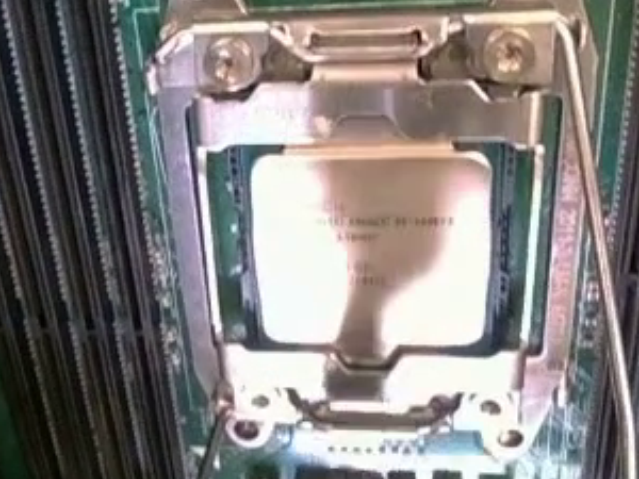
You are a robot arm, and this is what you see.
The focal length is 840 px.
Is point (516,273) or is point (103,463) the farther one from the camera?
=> point (103,463)
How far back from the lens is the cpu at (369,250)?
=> approximately 15.4 cm
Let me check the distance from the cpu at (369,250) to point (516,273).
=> approximately 2.8 cm
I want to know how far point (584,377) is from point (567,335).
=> approximately 1.1 cm
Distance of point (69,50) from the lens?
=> approximately 14.9 cm
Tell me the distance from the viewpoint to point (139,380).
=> approximately 17.9 cm
